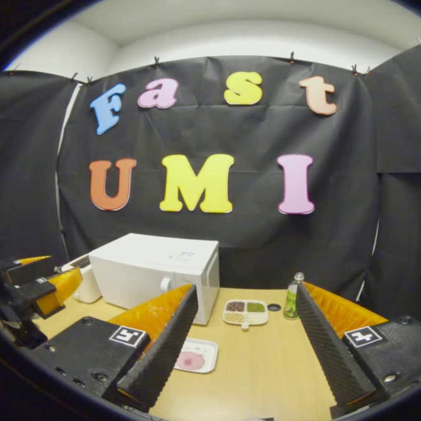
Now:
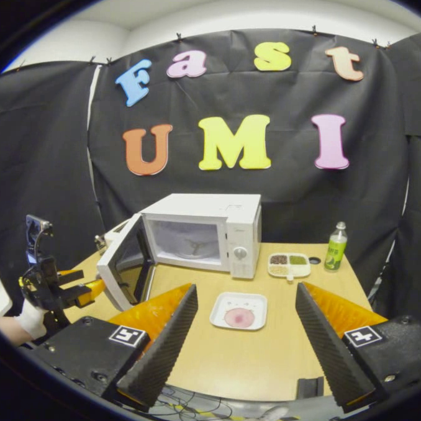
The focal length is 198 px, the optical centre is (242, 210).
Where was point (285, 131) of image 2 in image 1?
[249, 172]
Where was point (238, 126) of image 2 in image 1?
[201, 166]
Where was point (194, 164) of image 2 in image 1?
[155, 204]
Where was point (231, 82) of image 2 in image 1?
[199, 117]
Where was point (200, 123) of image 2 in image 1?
[164, 161]
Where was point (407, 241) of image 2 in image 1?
[377, 281]
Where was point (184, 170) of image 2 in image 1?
[145, 209]
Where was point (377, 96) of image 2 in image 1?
[349, 131]
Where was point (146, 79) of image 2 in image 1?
[118, 106]
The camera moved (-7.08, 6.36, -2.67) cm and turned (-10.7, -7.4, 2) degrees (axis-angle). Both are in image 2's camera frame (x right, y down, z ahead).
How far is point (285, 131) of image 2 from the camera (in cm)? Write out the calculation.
Same point in image 1: (249, 172)
Lens distortion: too large to triangulate
Depth ≈ 84.8 cm
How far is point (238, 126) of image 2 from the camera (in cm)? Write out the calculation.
Same point in image 1: (201, 166)
Lens distortion: too large to triangulate
Depth ≈ 88.3 cm
